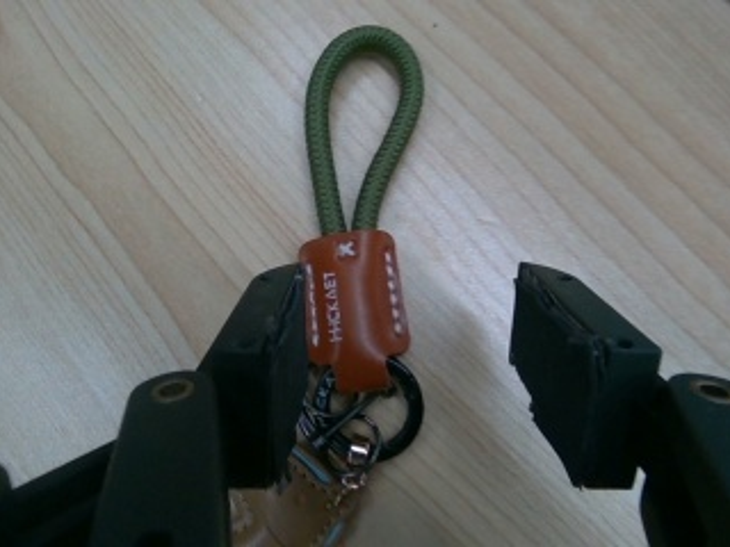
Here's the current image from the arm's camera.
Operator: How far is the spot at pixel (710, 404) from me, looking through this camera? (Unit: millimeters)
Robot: 64 millimeters.
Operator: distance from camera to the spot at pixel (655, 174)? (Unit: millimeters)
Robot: 138 millimeters.
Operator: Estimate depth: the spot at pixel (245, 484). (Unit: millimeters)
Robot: 75 millimeters.
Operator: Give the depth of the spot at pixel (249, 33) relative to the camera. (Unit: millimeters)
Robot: 154 millimeters.
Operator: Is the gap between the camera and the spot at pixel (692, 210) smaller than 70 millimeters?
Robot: No.
